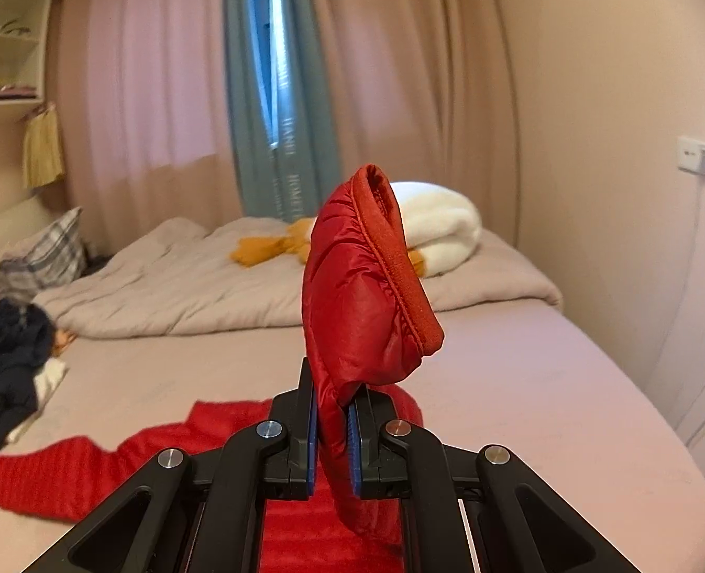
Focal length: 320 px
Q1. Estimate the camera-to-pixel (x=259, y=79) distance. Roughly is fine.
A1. ~113cm

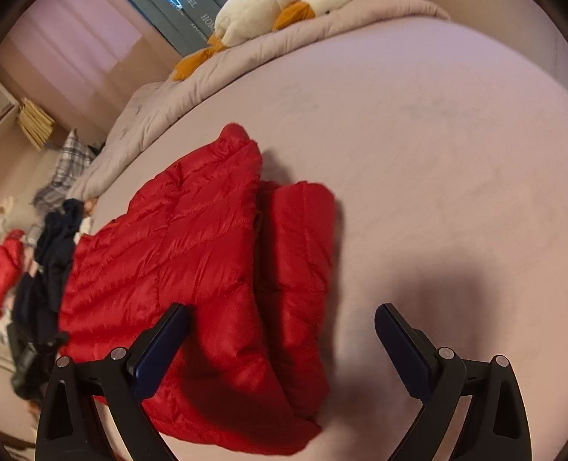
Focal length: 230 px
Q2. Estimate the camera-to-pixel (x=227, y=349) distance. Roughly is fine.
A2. ~10cm

